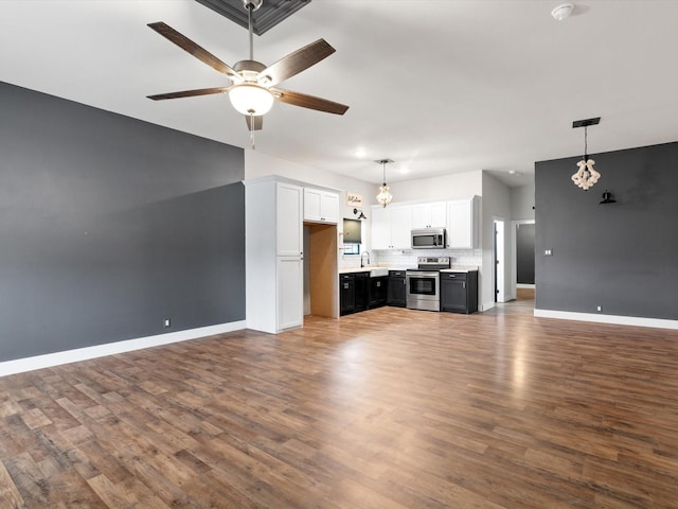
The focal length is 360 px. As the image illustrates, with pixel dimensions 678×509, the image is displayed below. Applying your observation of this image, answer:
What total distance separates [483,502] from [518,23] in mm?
3207

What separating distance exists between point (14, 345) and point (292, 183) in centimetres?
399

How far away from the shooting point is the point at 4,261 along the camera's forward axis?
12.3 feet

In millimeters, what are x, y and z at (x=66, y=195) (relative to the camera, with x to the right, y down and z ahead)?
(-3167, -683, 4188)

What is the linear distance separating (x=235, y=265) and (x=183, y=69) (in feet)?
10.4

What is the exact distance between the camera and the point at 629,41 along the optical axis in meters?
3.00

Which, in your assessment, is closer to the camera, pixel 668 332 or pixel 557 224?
pixel 668 332

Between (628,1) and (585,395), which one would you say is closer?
(628,1)

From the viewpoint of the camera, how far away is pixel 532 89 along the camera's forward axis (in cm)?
386

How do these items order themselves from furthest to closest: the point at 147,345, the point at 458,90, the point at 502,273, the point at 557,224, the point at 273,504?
the point at 502,273
the point at 557,224
the point at 147,345
the point at 458,90
the point at 273,504

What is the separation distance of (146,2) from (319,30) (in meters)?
1.24

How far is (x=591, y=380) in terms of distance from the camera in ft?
11.4

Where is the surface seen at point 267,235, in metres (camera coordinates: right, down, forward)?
(-1.14, -0.29, 5.73)

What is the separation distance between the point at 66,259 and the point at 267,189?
2.77m

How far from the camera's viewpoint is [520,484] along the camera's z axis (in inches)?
75.5

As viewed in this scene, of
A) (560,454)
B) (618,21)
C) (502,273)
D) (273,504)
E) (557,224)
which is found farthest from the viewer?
(502,273)

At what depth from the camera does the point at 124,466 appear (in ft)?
6.93

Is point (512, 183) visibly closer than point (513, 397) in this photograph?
No

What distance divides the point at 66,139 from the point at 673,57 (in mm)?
6269

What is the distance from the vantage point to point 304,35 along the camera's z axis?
290cm

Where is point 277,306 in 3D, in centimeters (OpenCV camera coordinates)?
(-96, 82, 561)

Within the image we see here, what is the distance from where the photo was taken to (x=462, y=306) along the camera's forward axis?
7.32 meters

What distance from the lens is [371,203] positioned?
899 cm
